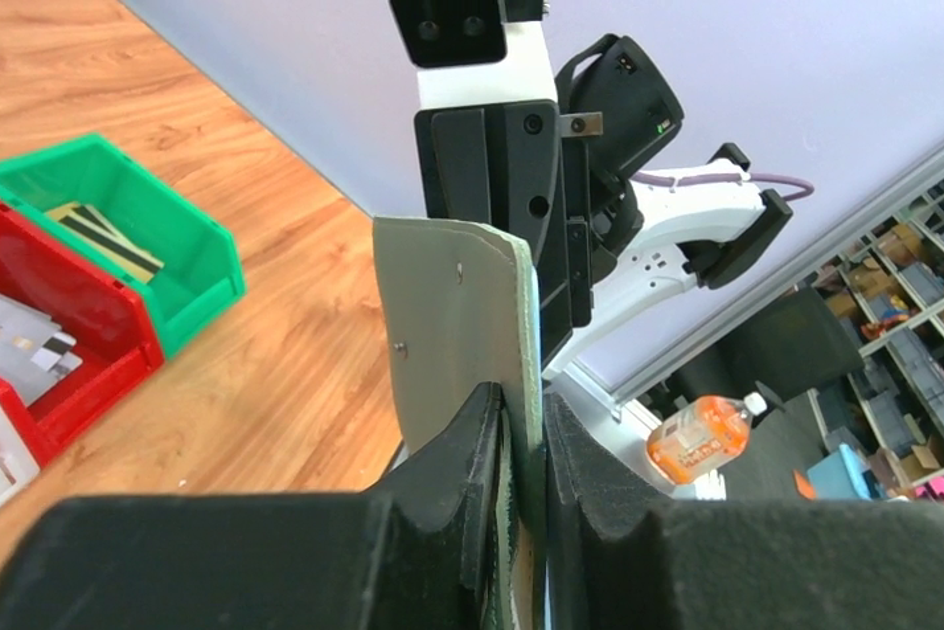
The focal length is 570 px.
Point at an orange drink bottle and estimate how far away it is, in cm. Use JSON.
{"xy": [701, 437], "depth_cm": 89.9}
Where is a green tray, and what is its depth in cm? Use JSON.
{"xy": [78, 171], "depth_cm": 49.6}
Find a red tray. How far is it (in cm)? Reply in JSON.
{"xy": [12, 258], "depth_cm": 42.2}
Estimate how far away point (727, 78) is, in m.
0.732
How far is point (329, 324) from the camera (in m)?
0.662
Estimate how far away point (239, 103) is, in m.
0.877
